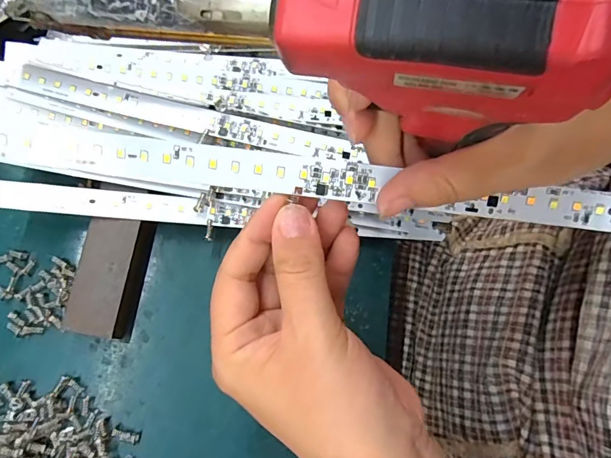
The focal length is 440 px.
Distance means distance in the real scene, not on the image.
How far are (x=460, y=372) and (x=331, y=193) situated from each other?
0.630ft

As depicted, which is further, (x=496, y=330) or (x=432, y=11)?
(x=496, y=330)

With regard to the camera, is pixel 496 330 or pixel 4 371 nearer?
pixel 4 371

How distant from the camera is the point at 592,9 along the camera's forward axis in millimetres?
100

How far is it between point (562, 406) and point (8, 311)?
337 mm

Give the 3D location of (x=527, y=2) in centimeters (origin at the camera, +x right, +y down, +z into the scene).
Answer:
(4.9, -5.0, 10.3)

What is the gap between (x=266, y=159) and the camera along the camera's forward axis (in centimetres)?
19.1

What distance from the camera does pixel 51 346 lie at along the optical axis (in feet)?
0.840

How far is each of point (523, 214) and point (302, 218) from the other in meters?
0.099

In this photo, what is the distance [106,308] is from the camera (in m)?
0.248

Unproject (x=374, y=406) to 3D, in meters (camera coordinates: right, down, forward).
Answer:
(0.025, 0.066, 0.168)

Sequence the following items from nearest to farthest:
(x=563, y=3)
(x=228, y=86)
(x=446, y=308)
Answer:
(x=563, y=3), (x=228, y=86), (x=446, y=308)

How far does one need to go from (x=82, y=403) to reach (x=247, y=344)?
0.444ft

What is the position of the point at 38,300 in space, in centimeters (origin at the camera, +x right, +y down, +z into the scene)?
(-16.8, 4.5, 26.0)

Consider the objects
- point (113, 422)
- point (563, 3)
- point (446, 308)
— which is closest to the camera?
point (563, 3)

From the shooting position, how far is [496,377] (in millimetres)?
291

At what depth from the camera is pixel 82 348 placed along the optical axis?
258mm

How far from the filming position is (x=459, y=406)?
1.023ft

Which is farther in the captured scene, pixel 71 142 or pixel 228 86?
pixel 228 86

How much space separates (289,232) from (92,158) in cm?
9.1

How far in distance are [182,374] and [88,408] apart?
0.058 meters

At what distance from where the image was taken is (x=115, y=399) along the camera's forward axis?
0.834 feet

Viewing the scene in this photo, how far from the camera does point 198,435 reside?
0.255 m
